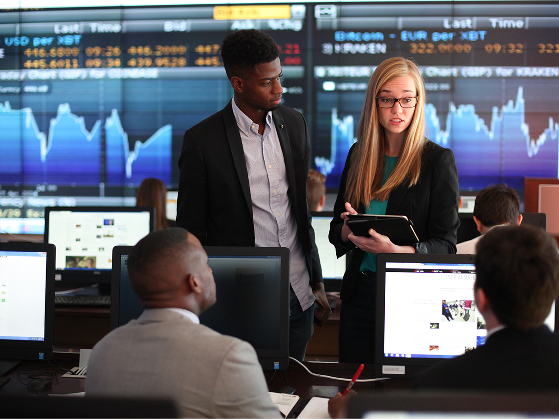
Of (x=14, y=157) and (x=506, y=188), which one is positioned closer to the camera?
(x=506, y=188)

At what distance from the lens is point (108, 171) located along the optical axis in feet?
18.1

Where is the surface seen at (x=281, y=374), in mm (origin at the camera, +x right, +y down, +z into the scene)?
(8, 544, 1677)

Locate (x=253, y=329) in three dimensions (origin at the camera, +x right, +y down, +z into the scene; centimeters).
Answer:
(-8, 36, 152)

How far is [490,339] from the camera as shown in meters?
0.92

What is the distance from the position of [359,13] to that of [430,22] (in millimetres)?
708

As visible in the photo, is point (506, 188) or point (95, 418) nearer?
point (95, 418)

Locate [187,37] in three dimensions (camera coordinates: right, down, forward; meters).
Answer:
(-0.97, -1.80, 5.30)

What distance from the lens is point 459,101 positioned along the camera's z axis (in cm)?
516

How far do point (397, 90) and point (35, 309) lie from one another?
142 centimetres

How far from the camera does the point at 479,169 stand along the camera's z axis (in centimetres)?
520

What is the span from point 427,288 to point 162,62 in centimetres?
459

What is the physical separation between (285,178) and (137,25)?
4.19 m

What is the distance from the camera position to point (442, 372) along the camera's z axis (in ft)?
2.90

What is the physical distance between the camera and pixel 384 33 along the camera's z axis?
16.8 ft

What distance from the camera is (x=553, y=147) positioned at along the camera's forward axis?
5165 mm

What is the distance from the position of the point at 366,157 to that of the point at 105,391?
1181 millimetres

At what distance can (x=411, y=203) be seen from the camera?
1.71 m

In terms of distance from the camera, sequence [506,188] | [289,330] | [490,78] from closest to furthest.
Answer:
[289,330] < [506,188] < [490,78]

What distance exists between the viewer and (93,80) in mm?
5439

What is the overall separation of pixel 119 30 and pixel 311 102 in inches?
86.1

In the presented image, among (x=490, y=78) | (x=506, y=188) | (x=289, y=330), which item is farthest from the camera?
(x=490, y=78)

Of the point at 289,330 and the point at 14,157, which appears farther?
the point at 14,157
